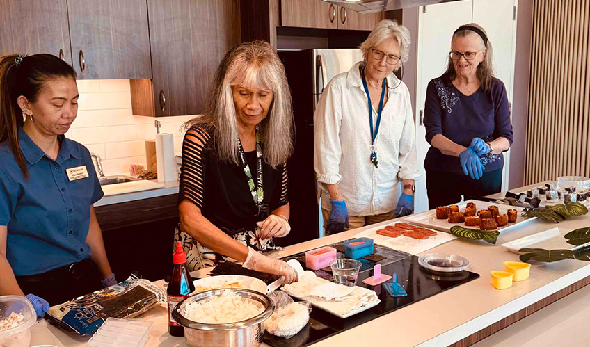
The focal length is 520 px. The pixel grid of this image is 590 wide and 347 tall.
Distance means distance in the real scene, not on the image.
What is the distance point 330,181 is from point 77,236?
1.22 meters

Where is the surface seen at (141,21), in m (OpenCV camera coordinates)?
(-0.98, -0.97, 3.35)

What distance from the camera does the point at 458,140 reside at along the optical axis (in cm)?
300

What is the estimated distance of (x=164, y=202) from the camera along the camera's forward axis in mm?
3365

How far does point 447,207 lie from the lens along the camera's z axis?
239 centimetres

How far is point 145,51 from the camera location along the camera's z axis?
3.38 metres

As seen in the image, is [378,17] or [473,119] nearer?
[473,119]

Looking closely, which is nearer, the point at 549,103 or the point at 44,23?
the point at 44,23

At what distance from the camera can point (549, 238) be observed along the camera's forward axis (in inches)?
81.8

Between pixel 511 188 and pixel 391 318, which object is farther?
pixel 511 188

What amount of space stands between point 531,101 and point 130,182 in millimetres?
4137

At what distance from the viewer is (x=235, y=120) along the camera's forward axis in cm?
191

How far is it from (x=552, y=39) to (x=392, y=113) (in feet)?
10.9

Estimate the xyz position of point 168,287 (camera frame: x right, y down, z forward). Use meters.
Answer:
(-0.32, 0.29, 1.33)

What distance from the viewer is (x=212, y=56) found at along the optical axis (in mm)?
3675

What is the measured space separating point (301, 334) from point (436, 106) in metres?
2.03

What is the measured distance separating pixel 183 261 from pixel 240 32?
279 cm

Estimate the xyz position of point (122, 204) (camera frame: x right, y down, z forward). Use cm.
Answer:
(-105, 19, 318)

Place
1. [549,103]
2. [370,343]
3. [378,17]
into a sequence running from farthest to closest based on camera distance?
[549,103], [378,17], [370,343]

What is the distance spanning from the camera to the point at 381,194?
276cm

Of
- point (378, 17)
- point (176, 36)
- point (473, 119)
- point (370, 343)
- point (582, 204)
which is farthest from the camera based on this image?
point (378, 17)

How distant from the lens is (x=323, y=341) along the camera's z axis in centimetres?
129

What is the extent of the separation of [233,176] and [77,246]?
65cm
